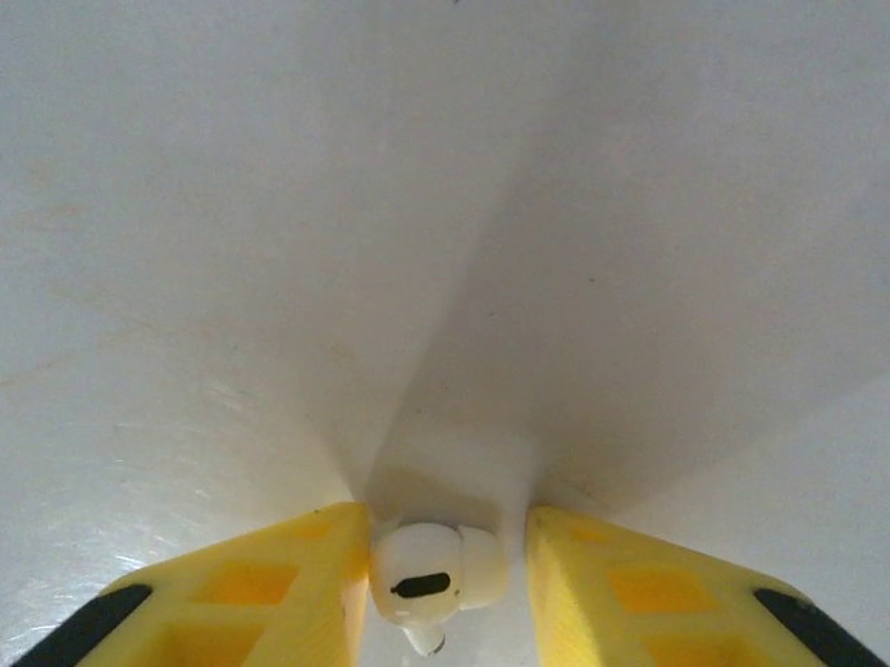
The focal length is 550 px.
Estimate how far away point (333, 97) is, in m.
0.060
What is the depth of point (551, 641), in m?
0.077
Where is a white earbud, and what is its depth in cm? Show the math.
Location: (434, 570)
Opposite edges: (384, 618), (482, 531)
Apparent size = sqrt((482 - 384)^2 + (618 - 531)^2) = 131 px
Physical size ≈ 2.0 cm
Distance from the camera = focal length * physical size / apparent size = 550 * 2.0 / 131 = 8.4 cm
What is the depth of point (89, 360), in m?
0.080
